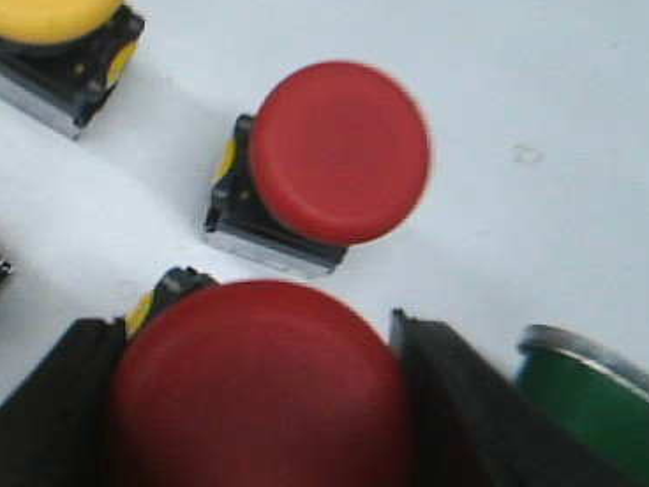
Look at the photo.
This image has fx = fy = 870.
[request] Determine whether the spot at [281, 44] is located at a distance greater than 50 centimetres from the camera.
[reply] No
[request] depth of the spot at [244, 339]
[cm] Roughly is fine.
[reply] 10 centimetres
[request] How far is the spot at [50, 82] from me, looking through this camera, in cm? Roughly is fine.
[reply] 20 centimetres
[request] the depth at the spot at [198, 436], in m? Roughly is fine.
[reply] 0.10 metres
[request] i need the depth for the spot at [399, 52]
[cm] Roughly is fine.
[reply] 27 centimetres
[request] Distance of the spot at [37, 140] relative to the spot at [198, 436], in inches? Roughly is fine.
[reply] 6 inches
